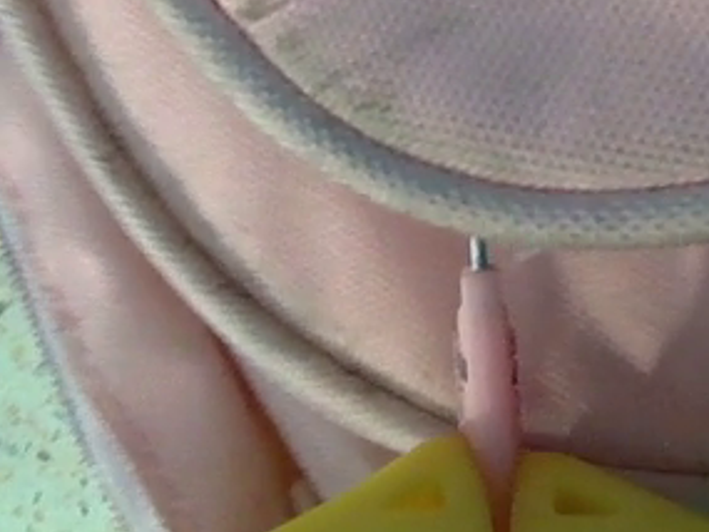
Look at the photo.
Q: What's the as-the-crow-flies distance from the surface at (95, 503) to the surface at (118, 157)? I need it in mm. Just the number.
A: 104
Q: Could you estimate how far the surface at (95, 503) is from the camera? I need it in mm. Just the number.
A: 198
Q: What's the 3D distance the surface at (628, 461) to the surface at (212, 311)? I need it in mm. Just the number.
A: 47
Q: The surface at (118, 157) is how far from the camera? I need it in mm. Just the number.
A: 114
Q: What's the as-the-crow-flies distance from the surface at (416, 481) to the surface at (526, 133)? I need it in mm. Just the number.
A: 31
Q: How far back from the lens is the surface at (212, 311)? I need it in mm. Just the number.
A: 111
